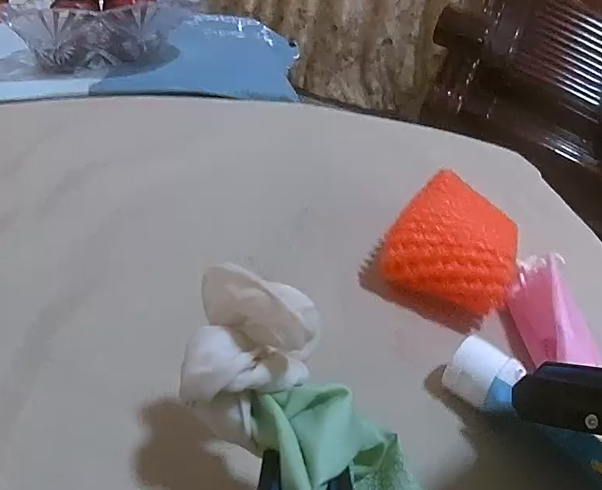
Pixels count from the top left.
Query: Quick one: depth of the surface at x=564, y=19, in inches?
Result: 59.0 in.
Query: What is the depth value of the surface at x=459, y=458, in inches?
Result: 6.9 in.
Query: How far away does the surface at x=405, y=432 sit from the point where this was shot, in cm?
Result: 18.2 cm.
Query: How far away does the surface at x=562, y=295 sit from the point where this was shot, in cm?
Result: 22.6 cm.
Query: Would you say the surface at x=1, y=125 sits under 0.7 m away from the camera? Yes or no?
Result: Yes.
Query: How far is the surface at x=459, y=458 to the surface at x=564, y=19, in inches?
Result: 74.4 in.
